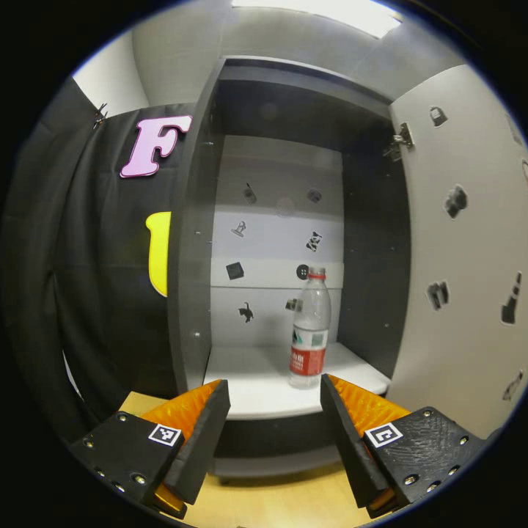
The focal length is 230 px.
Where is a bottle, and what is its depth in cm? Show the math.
Location: (313, 303)
Edges: (293, 326), (328, 329)
Size in the image = sqrt((328 - 293)**2 + (329 - 326)**2) = 35 px
True size ~ 5.3 cm
Distance = focal length * true size / size in the image = 230 * 5.3 / 35 = 34.8 cm
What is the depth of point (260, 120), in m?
0.447
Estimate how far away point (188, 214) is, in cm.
28.0
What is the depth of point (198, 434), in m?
0.078
